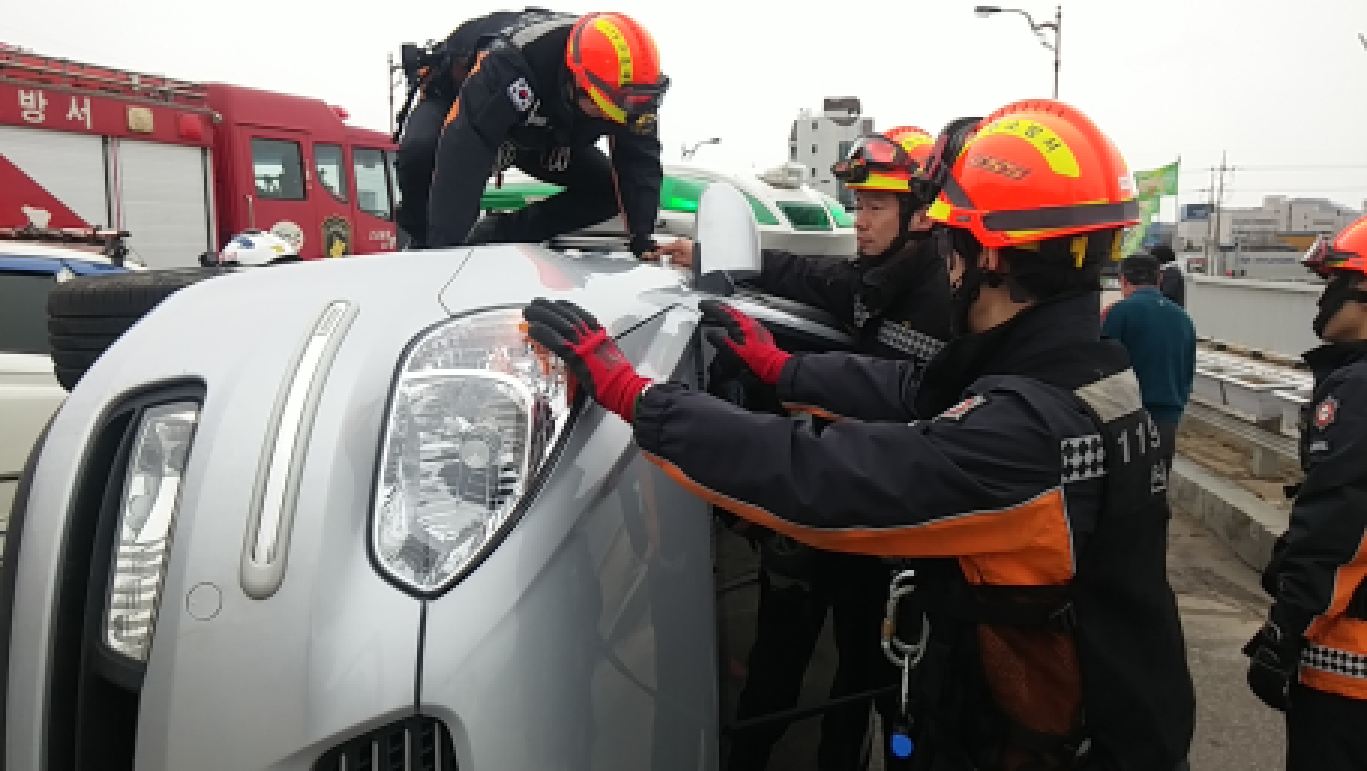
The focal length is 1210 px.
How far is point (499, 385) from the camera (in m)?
1.622
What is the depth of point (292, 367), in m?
1.519
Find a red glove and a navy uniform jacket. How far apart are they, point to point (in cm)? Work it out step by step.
Red glove: at (586, 355), depth ≈ 168.0 cm
Navy uniform jacket: at (529, 121), depth ≈ 308.0 cm
Offset in the image plane ≈ 67.9 cm
Depth offset = 308.0 - 168.0 = 140.0 cm
Straight-line distance = √(offset in the image plane² + depth offset²) = √(67.9² + 140.0²) = 155.6 cm
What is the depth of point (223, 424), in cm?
148.1
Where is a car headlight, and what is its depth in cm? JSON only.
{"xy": [463, 445], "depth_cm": 156.3}
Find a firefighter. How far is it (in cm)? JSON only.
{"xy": [882, 256], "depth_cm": 303.1}
